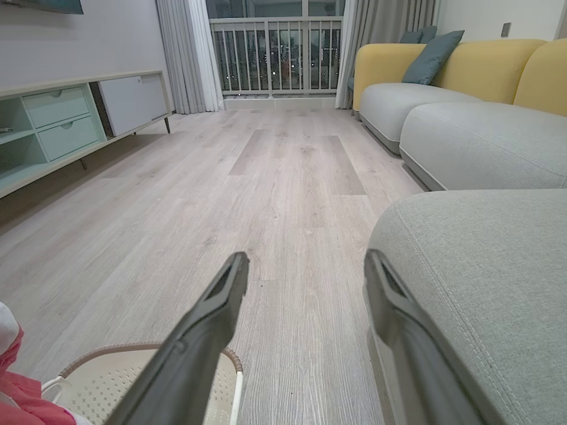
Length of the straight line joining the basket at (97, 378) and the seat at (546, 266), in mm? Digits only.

699

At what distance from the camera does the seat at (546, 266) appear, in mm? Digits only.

313

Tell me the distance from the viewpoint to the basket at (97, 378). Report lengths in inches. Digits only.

20.6

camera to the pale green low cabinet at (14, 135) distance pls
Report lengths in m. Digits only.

1.255

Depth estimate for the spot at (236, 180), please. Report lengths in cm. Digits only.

164.7

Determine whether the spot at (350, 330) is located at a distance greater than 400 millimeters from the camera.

yes

